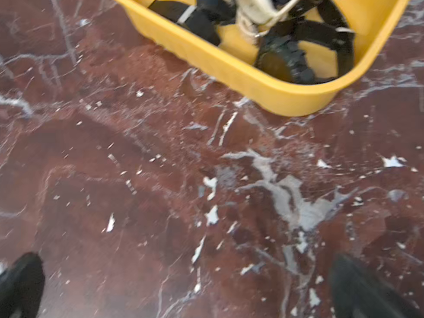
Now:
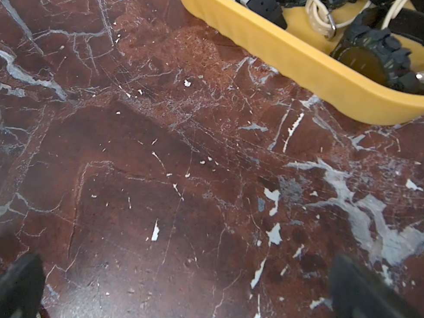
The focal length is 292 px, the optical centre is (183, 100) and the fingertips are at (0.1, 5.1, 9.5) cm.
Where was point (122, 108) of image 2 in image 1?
[83, 119]
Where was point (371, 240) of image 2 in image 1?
[290, 212]
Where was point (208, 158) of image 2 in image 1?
[157, 156]
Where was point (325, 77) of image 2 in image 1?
[241, 78]
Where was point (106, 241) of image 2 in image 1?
[67, 236]
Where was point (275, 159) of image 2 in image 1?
[213, 152]
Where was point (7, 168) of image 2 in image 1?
out of view
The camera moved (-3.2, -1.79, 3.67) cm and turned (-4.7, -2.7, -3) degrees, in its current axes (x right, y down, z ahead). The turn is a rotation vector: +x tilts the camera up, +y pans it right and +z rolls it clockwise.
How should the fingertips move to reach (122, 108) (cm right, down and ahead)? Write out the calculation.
In image 1: (83, 119)
Lens distortion: small
With the camera's turn undone = (83, 119) rotated by (4.7, 2.7, 3) degrees = (98, 90)
Shift in x = 98 - 122 = -24 px
Pixels from centre = 98 - 183 = -85 px
Depth = (focal length * move right - pixels from centre * move ahead) / shift = (292 * (-3.2) - (-85) * 3.67) / (-24) = (-934.4 - (-311.95)) / (-24) = -622.45 / (-24) = 25.9 cm
Right of the camera = (x - centre x) * depth / focal length = (122 - 183) * 25.9 / 292 = -5.4 cm
Down from the camera = (y - centre y) * depth / focal length = (108 - 100) * 25.9 / 292 = 0.7 cm
From the fingertips = (right, down, depth) - fingertips = (-5.4, 0.7, 25.9) - (0.1, 5.1, 9.5) = (-5.5, -4.4, 16.4) cm
Is that point where the fingertips would close? no
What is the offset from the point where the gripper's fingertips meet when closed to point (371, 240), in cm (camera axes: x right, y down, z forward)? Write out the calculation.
In image 1: (290, 212)
Lens distortion: small
With the camera's turn undone = (290, 212) rotated by (4.7, 2.7, 3) degrees = (297, 193)
Shift in x = 297 - 371 = -74 px
Pixels from centre = 297 - 183 = 114 px
Depth = (focal length * move right - pixels from centre * move ahead) / shift = (292 * (-3.2) - 114 * 3.67) / (-74) = (-934.4 - 418.38) / (-74) = -1352.78 / (-74) = 18.3 cm
Right of the camera: about 11.9 cm
Down from the camera: about 8.1 cm
From the fingertips = (right, down, depth) - fingertips = (11.9, 8.1, 18.3) - (0.1, 5.1, 9.5) = (11.8, 3.0, 8.8) cm
Is that point where the fingertips would close? no
